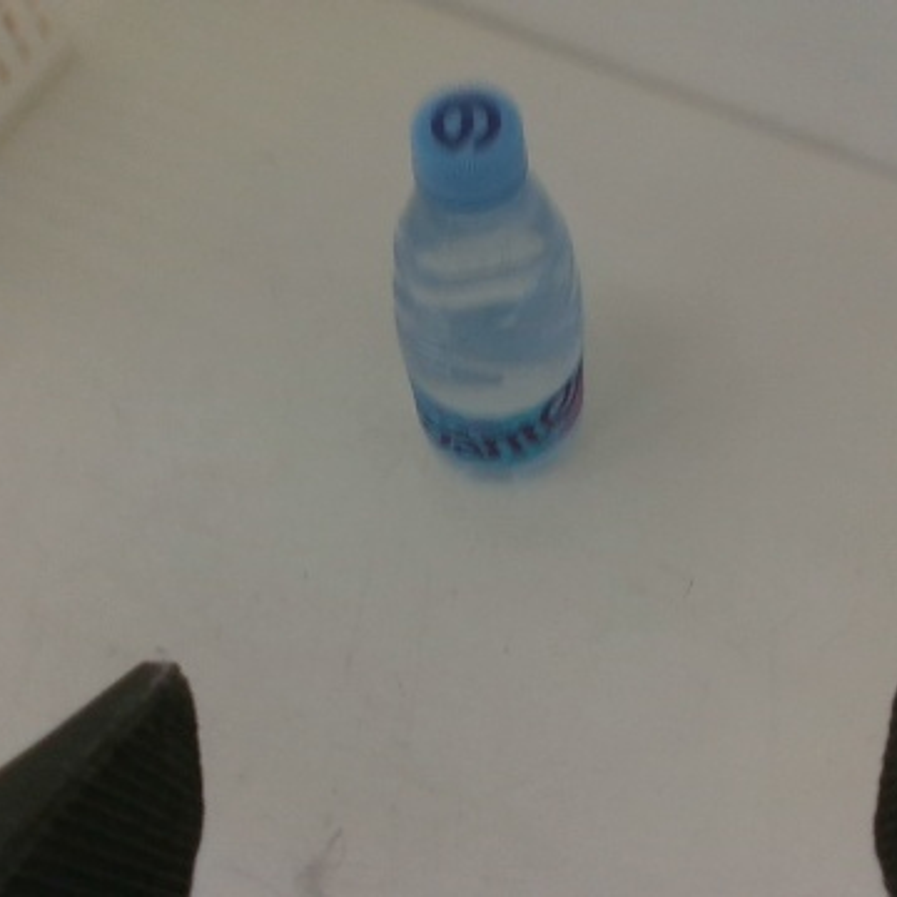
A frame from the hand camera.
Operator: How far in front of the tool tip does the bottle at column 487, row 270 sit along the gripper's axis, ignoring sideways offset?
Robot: 0.217 m
